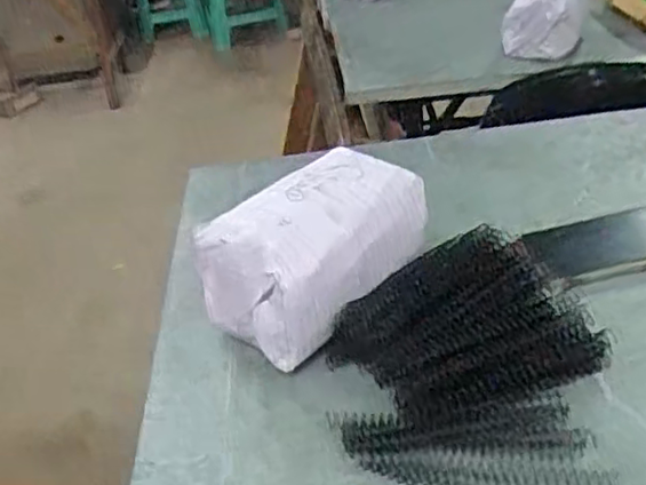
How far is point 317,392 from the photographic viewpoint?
22.73 inches

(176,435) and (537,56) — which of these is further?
(537,56)

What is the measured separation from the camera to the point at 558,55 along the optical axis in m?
1.45

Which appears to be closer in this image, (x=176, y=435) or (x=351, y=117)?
(x=176, y=435)

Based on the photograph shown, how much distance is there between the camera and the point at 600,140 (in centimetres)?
90.1

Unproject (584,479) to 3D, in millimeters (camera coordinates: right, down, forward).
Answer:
(163, 148, 488)

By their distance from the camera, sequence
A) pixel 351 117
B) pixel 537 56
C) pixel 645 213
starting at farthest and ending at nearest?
pixel 351 117 → pixel 537 56 → pixel 645 213

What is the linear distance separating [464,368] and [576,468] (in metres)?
0.10

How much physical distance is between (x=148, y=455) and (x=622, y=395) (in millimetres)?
339

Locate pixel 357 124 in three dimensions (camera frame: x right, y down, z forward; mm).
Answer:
(73, -252, 1635)

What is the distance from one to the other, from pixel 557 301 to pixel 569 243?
0.323 feet

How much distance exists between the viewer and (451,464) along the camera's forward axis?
0.51 metres

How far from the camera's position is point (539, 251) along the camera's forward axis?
2.195 feet

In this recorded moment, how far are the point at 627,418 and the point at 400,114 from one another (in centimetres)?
108.1

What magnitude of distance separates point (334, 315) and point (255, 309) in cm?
6.1

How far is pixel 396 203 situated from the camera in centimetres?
60.0

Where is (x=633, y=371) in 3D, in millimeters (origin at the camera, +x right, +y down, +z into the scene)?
(223, 92, 562)

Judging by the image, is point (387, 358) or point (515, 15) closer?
point (387, 358)

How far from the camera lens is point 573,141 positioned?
90.7 centimetres

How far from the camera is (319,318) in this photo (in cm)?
57.8

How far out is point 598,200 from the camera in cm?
79.4

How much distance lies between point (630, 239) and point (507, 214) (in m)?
0.13

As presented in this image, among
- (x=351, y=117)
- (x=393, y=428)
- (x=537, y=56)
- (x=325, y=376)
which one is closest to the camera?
(x=393, y=428)
